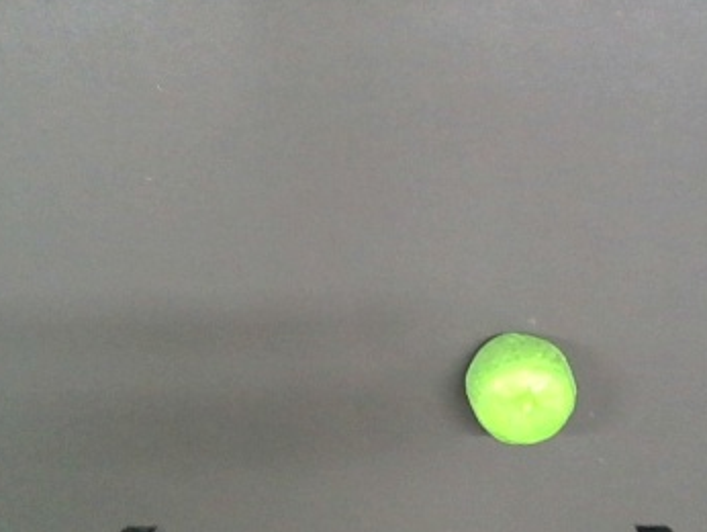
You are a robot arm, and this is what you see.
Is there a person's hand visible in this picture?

No, there is no hand in view.

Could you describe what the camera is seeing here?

The camera looks down on a plain grey surface with a single bright green, roundish object resting toward the lower right. Soft, dark shadow bands stretch across the lower left, and two small dark tips poke in at the bottom edge.

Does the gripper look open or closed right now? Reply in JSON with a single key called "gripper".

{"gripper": "open"}

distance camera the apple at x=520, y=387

51.3 cm.

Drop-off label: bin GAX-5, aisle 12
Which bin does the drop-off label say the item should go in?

The label says it should go in bin GAX-5.

